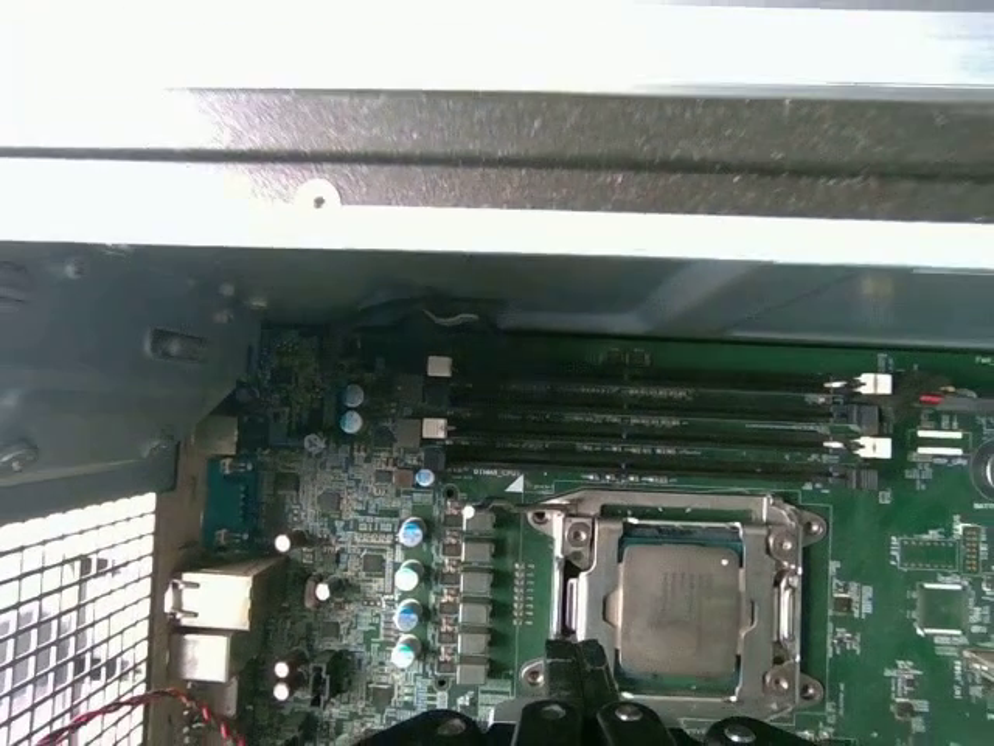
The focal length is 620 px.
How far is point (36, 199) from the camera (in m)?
0.075
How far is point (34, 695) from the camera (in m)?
0.141
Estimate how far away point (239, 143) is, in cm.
7.3
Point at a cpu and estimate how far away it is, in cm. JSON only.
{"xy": [677, 600], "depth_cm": 20.4}
